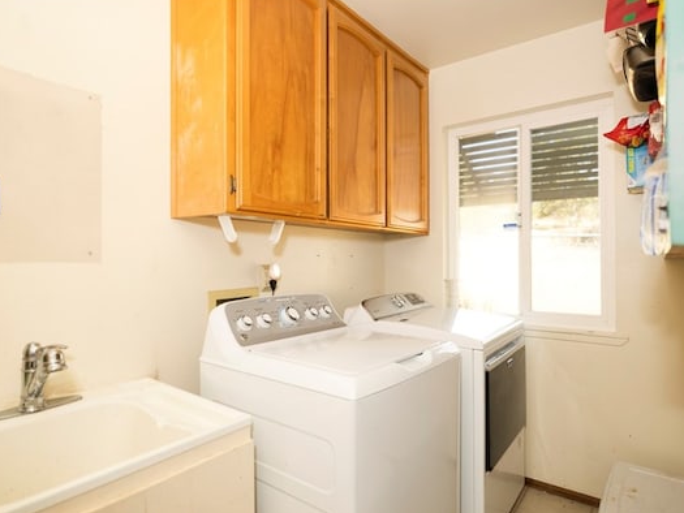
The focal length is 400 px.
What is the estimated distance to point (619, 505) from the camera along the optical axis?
1.52 metres

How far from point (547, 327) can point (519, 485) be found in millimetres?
824

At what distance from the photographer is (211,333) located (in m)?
1.39

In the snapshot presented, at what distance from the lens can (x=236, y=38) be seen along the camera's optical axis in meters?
1.35

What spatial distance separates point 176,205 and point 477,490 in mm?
1598

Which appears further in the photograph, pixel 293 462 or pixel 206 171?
pixel 206 171

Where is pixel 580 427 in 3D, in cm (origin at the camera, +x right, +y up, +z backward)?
(123, -89, -202)

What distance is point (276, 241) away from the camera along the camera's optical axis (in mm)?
1777

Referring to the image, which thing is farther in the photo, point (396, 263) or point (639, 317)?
point (396, 263)

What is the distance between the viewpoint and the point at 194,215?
1440 millimetres

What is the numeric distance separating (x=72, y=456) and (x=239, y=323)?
22.7 inches

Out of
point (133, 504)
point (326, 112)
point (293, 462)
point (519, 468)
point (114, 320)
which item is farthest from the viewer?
point (519, 468)

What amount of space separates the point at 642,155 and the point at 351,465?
1.91 metres

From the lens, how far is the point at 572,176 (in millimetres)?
2128

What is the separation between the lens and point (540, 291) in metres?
2.20

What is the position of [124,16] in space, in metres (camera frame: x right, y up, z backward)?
(-0.74, 0.82, -1.39)

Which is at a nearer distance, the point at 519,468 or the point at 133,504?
the point at 133,504

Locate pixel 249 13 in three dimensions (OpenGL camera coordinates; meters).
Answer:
(-0.31, 0.82, -1.37)

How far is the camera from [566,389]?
2.06 metres

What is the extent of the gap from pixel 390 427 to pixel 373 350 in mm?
282

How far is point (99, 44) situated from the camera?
4.38 ft

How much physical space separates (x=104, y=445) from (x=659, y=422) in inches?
90.6

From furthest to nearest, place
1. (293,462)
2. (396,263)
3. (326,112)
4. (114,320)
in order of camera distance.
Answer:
(396,263)
(326,112)
(114,320)
(293,462)
